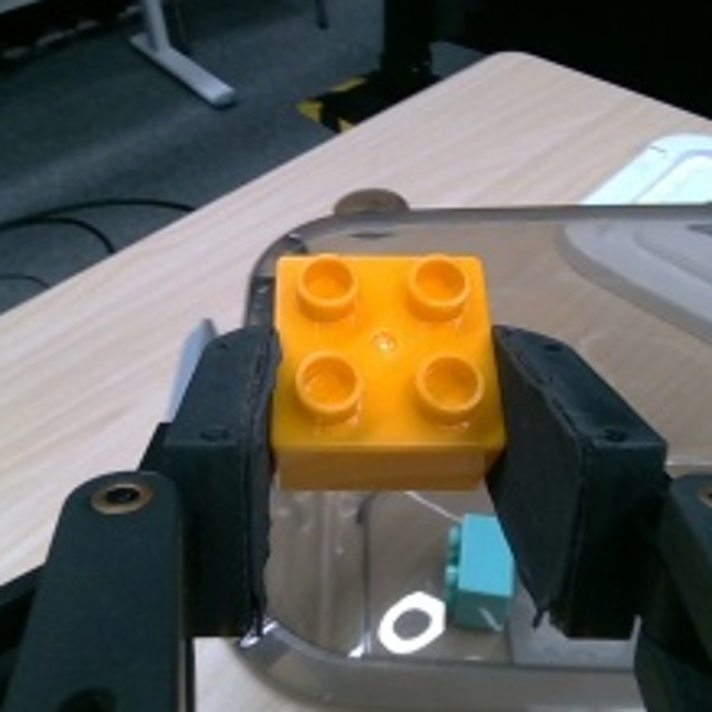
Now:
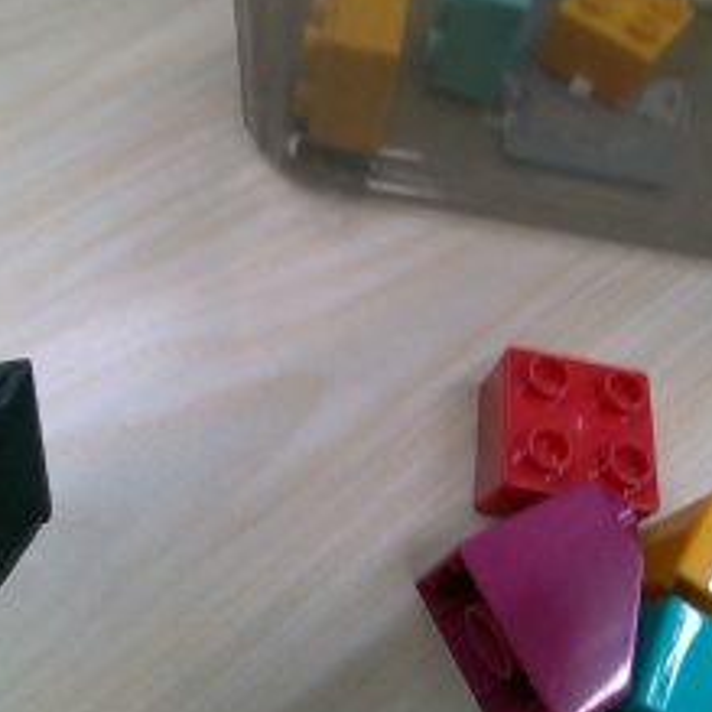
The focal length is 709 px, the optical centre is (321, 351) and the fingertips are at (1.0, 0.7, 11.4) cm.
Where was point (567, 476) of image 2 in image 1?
out of view
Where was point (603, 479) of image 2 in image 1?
out of view
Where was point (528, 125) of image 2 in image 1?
[528, 644]
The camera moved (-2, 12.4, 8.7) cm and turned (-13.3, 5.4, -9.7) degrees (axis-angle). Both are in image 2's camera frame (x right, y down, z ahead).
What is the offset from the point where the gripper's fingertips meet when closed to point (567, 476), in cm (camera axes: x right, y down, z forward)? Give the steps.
In image 1: out of view, so can't triangulate
Depth ≈ 13.9 cm
Right of the camera = (x − centre x) × depth ÷ focal length = (567 − 321) × 13.9 ÷ 709 = 4.8 cm
Down from the camera = (y − centre y) × depth ÷ focal length = (476 − 351) × 13.9 ÷ 709 = 2.5 cm
From the fingertips = (right, down, depth) − fingertips = (4.8, 2.5, 13.9) − (1.0, 0.7, 11.4) = (3.8, 1.8, 2.5) cm
Between the fingers? no
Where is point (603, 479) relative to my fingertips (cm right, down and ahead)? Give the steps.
In image 1: out of view, so can't triangulate
Depth ≈ 13.9 cm
Right of the camera = (x − centre x) × depth ÷ focal length = (603 − 321) × 13.9 ÷ 709 = 5.5 cm
Down from the camera = (y − centre y) × depth ÷ focal length = (479 − 351) × 13.9 ÷ 709 = 2.5 cm
From the fingertips = (right, down, depth) − fingertips = (5.5, 2.5, 13.9) − (1.0, 0.7, 11.4) = (4.5, 1.8, 2.5) cm
Between the fingers? no
